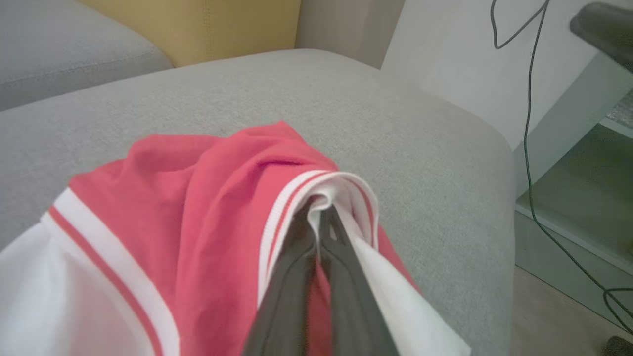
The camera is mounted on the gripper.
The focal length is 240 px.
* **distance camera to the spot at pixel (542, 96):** 0.65 m.
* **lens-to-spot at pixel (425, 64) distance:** 0.77 m.
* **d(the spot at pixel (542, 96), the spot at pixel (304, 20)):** 0.69 m.
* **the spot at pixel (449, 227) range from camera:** 0.22 m.
